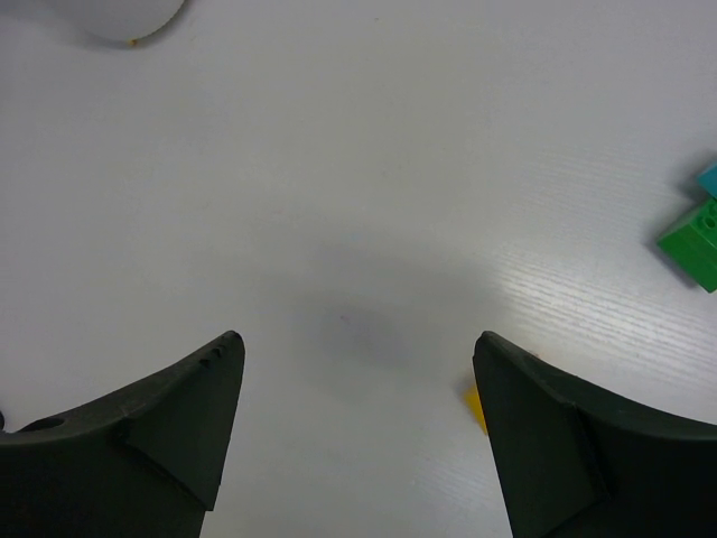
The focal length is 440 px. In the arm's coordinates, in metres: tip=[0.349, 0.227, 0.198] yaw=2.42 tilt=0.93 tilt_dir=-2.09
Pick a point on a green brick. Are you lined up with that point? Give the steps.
Green brick: at (688, 241)
Where the gripper would land, going straight down: (428, 317)
Gap right in the image ~ 0.173 m
Gap up in the image ~ 0.050 m
Image right, in the arm's axes = (cos(yaw), sin(yaw)) = (cos(2.42), sin(2.42)) = (-0.751, 0.661)
Image up, in the arm's axes = (-sin(yaw), cos(yaw)) = (-0.661, -0.751)
Move = gap right * image right + gap up * image up = 0.173 * (-0.751, 0.661) + 0.050 * (-0.661, -0.751) = (-0.163, 0.077) m
Goal = tip + move = (0.349, 0.227) + (-0.163, 0.077) = (0.186, 0.304) m
Length of the move = sqrt((-0.163)**2 + 0.077**2) = 0.180 m
Lined up (within 0.02 m)? 0.180 >= 0.02, so no
